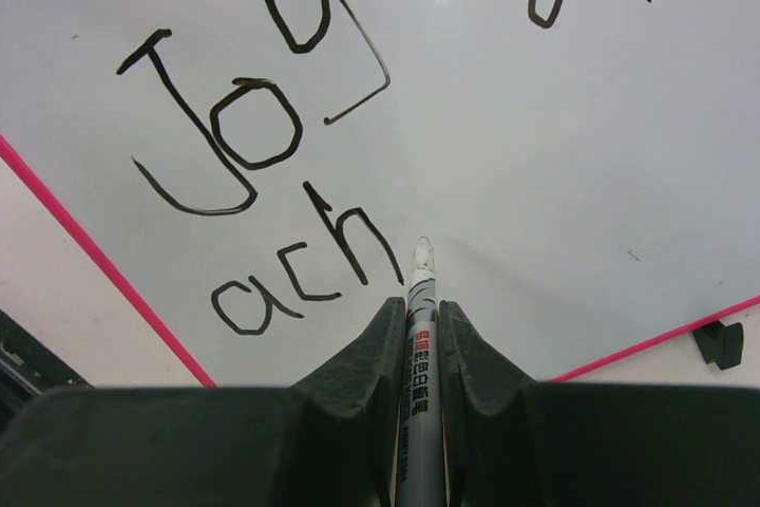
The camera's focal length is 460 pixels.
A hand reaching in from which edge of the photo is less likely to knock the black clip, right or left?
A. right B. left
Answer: B.
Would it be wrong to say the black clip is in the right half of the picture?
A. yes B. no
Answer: B.
